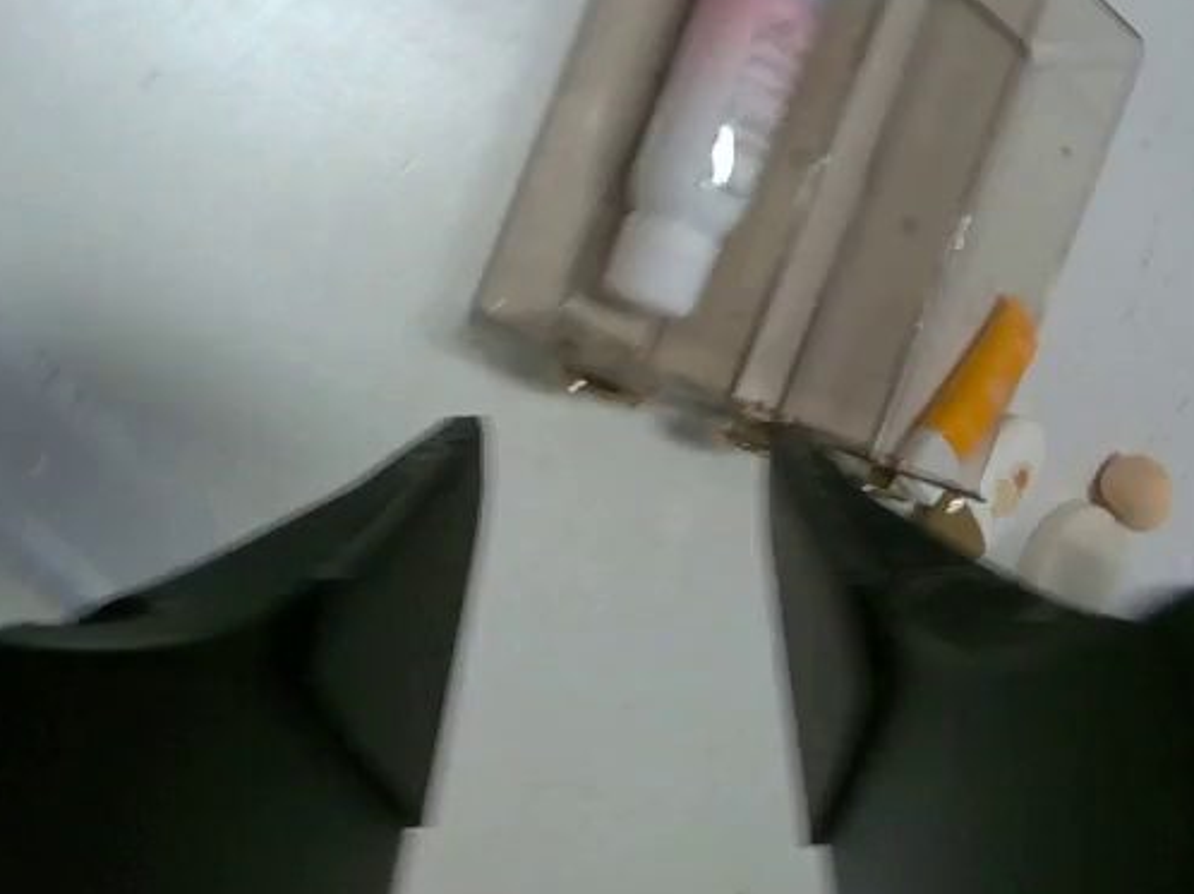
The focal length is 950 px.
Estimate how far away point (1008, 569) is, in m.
0.56
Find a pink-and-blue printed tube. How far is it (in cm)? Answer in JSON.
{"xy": [722, 111], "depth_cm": 32.4}
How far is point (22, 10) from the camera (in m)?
0.25
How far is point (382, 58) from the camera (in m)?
0.31
